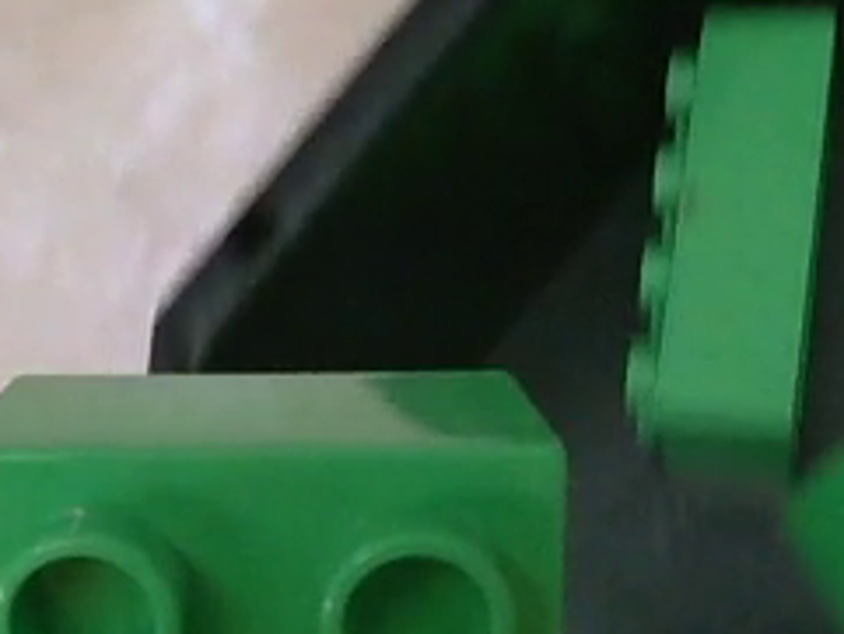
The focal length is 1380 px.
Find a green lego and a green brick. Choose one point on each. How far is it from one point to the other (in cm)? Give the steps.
Green lego: pixel (264, 600), depth ≈ 7.0 cm
Green brick: pixel (712, 373), depth ≈ 19.4 cm
Difference in the image plane ≈ 6.8 cm
Depth difference = 19.4 - 7.0 = 12.4 cm
Distance = √(difference in the image plane² + depth difference²) = √(6.8² + 12.4²) = 14.1 cm
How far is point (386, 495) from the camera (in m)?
0.068
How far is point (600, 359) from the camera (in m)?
0.233
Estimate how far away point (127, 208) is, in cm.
28.2
